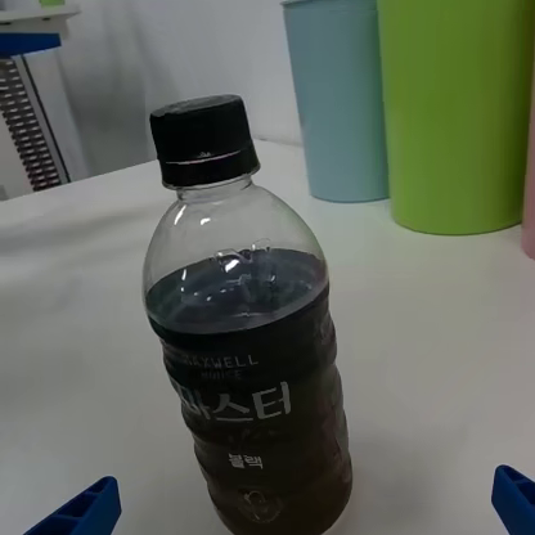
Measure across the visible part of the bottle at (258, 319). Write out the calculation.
True size ~ 6.2 cm
Edge pixels: (156, 333), (328, 311)
Apparent size = sqrt((328 - 156)**2 + (333 - 311)**2) = 173 px
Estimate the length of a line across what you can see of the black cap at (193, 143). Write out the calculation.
True size ~ 2.9 cm
Edge pixels: (157, 152), (249, 130)
Apparent size = sqrt((249 - 157)**2 + (152 - 130)**2) = 95 px
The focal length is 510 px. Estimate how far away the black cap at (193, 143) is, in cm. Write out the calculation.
Depth = focal length * true size / apparent size = 510 * 2.9 / 95 = 15.6 cm
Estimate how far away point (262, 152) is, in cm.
94.3
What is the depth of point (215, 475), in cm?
20.8
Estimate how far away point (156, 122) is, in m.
0.15
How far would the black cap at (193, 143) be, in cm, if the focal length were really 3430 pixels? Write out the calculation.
Depth = focal length * true size / apparent size = 3430 * 2.9 / 95 = 104.7 cm
